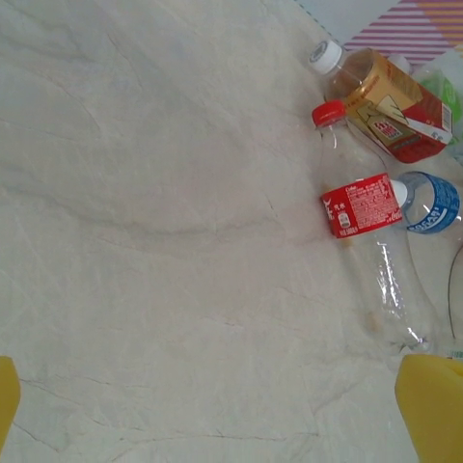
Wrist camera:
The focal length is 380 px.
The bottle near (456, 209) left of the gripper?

No

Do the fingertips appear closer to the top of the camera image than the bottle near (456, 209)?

No.

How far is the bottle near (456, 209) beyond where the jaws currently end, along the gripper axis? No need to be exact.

About 30cm, forward only.

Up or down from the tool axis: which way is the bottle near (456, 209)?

You'd move down.

